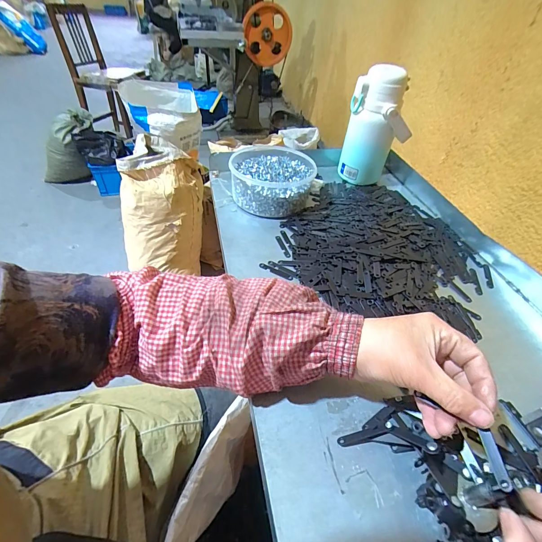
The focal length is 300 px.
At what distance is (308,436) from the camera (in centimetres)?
27.5

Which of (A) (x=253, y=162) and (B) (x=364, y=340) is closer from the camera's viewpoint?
(B) (x=364, y=340)

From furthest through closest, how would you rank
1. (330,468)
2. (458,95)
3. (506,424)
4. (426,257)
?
(458,95) > (426,257) > (506,424) > (330,468)

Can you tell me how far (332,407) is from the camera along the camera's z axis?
0.295m

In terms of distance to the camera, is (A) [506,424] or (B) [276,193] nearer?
(A) [506,424]

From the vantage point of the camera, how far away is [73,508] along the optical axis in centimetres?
34.1

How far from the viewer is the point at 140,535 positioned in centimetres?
37.1

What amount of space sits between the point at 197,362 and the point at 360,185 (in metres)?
0.508

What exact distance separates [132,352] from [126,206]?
1.014m

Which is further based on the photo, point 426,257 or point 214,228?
point 214,228

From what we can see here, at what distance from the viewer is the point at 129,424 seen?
0.478m

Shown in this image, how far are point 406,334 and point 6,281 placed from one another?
1.004 ft

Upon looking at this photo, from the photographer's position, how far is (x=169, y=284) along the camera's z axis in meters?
0.303

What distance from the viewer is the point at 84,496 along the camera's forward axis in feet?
1.199

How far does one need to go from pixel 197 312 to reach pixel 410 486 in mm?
238

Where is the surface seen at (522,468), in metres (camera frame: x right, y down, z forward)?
(0.222, 0.175, 0.267)

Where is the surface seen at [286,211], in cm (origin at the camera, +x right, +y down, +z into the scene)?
(2.7, -10.2, 51.9)

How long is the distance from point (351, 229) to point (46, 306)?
16.09 inches

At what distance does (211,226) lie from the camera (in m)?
1.550

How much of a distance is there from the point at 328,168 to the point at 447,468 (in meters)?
0.583

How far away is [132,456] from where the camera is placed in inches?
17.27

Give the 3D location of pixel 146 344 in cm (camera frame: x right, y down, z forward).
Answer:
(-11.1, 6.6, 27.1)

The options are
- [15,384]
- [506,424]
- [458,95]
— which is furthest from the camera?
[458,95]
